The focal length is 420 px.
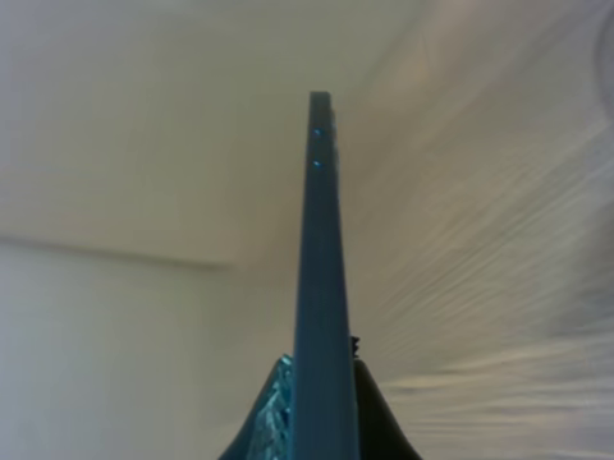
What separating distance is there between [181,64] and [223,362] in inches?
24.83

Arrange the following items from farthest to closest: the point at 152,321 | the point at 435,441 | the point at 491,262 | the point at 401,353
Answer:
the point at 152,321 > the point at 401,353 > the point at 435,441 > the point at 491,262

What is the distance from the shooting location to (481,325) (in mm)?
322

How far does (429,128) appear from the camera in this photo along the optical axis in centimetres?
41.5

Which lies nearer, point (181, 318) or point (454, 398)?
point (454, 398)

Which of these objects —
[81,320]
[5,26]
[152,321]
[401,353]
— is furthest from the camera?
[152,321]

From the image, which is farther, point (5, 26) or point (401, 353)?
point (5, 26)

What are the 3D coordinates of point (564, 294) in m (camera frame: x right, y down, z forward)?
(0.172, 0.043, 0.265)

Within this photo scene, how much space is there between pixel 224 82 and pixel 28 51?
0.734 feet

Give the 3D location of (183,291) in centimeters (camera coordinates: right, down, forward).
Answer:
(-31.6, 16.0, 109.1)

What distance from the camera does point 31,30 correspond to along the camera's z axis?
480mm

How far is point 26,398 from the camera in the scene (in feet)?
2.817

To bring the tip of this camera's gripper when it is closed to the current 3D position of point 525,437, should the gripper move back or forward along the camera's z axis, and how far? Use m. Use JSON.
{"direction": "forward", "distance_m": 0.181}

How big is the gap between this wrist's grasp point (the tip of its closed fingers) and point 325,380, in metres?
0.031

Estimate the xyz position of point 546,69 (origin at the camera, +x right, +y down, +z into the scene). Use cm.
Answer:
(18.2, -12.2, 30.2)

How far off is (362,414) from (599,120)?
0.942 ft

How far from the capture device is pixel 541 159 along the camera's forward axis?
295 millimetres

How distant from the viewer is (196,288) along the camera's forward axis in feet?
3.646

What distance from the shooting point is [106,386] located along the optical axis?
36.49 inches

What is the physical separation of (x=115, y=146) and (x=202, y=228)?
28.7 centimetres

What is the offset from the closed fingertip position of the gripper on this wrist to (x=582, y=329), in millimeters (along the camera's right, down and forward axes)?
(169, 29, 157)

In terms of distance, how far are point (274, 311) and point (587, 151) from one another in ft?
1.773

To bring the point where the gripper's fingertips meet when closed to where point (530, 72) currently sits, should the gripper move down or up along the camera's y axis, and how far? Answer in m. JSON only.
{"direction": "up", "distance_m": 0.159}

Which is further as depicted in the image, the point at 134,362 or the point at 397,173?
the point at 134,362

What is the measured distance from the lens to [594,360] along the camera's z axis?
24.3 centimetres

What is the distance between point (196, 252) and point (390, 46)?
0.696 meters

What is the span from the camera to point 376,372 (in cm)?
43.4
